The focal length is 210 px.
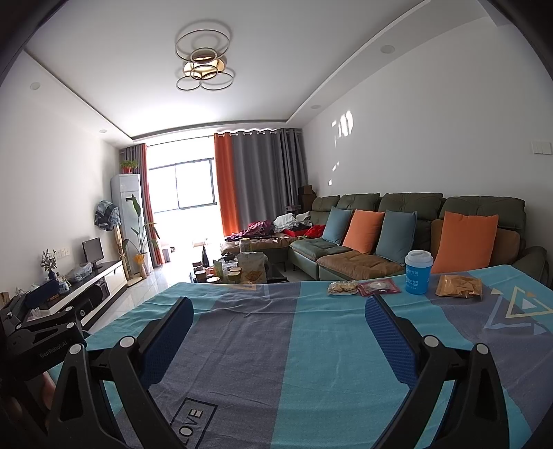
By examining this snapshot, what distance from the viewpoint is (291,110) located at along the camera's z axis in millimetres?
3109

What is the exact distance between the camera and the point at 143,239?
122.21 inches

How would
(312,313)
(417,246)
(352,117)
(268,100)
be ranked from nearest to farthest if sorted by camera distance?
(312,313) < (417,246) < (352,117) < (268,100)

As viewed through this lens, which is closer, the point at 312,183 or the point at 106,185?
the point at 106,185

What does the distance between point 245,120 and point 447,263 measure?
3669 mm

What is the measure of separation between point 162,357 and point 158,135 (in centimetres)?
405.1

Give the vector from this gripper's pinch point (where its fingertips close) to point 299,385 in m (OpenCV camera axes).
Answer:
(0.023, 0.126, 0.066)

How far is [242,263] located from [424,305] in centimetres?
106.5

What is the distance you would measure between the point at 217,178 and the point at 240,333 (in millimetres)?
3722

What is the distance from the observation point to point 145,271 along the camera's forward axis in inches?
116.32

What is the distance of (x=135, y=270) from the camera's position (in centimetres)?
288.0

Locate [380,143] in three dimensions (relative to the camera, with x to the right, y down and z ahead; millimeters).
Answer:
(1126, -1062, 1993)

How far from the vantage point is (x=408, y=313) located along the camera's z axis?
0.293m

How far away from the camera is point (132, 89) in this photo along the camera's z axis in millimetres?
1461

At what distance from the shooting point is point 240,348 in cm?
27.1

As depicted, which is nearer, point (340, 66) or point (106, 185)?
point (340, 66)

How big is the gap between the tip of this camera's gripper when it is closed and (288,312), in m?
0.254

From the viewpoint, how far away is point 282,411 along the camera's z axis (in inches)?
6.30

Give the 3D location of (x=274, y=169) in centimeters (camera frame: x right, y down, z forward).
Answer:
(-8.1, -134.1, 391.4)

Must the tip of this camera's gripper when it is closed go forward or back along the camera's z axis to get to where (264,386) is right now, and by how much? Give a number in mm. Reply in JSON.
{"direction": "forward", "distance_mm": 69}

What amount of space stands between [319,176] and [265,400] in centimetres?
375.1

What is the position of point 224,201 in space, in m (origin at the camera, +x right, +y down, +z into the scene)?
(-0.979, -0.695, 3.760)

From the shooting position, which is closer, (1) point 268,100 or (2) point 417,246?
(2) point 417,246

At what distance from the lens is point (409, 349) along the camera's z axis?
60 millimetres

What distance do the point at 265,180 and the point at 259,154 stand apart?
0.510m

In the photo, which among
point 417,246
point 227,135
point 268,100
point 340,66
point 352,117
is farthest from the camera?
point 227,135

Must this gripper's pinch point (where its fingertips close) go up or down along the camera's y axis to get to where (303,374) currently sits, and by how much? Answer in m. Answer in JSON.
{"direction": "down", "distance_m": 0.122}
